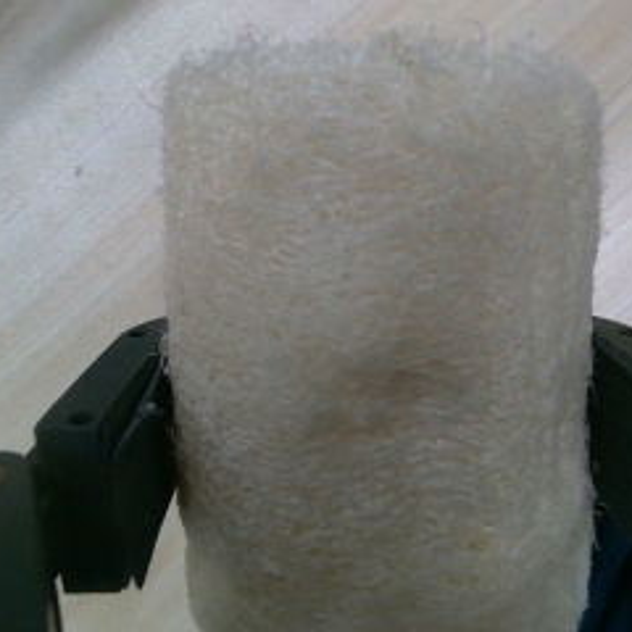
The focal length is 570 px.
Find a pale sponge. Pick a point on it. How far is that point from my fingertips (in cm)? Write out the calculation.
Where the fingertips would meet: at (370, 354), depth ~ 11.4 cm
Pale sponge: at (380, 175), depth ~ 6.1 cm
Forward = object depth - fingertip depth = 6.1 - 11.4 = -5.3 cm
Right of the fingertips ~ -0.3 cm
Down from the fingertips ~ -2.3 cm
Straight-line distance = sqrt(forward**2 + right**2 + down**2) = sqrt((-5.3)**2 + (-0.3)**2 + (-2.3)**2) = 5.8 cm
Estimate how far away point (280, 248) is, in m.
0.07
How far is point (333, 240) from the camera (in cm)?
6.3
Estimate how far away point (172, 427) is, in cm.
8.2
